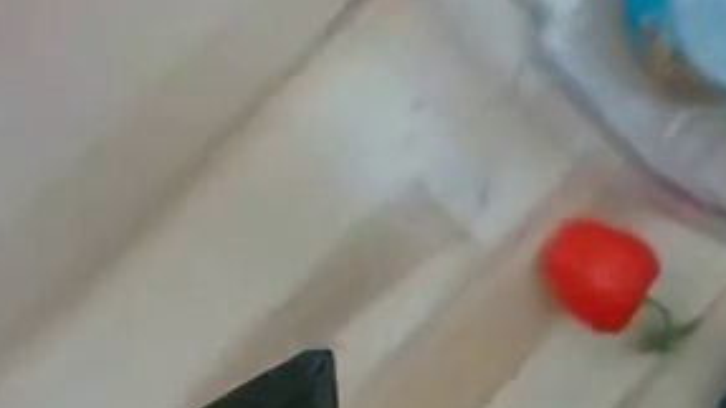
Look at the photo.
From where the picture was taken, the small red fruit located at column 603, row 269 is about 292mm away.
From the viewpoint of this photo, the spot at column 707, row 404 is 334mm away.
Measured from the camera, the spot at column 524, row 21 is 309mm away.
The estimated depth of the spot at column 269, row 49 from the camera is 295mm.
Seen from the camera, the spot at column 153, row 292 lies at a depth of 295mm.
The camera is separated from the spot at column 150, row 373 by 297mm.
The distance from the camera to the spot at column 469, row 62 is 307mm.
